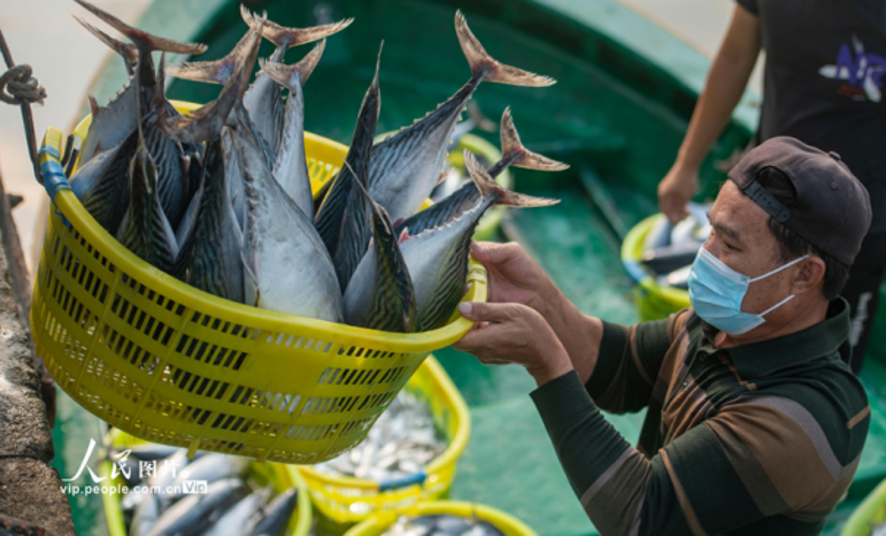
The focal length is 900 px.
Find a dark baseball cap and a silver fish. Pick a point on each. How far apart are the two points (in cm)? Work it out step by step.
Dark baseball cap: pixel (816, 196), depth ≈ 111.3 cm
Silver fish: pixel (346, 197), depth ≈ 111.4 cm
Difference across the image ≈ 58.0 cm
Depth difference = 111.4 - 111.3 = 0.1 cm
Total distance = √(difference across the image² + depth difference²) = √(58.0² + 0.1²) = 58.0 cm
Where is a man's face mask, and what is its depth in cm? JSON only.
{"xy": [725, 294], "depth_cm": 121.4}
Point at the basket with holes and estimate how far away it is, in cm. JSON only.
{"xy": [207, 345], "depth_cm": 93.3}
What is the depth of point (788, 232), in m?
1.141
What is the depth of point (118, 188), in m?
0.991
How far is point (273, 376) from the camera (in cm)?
95.5
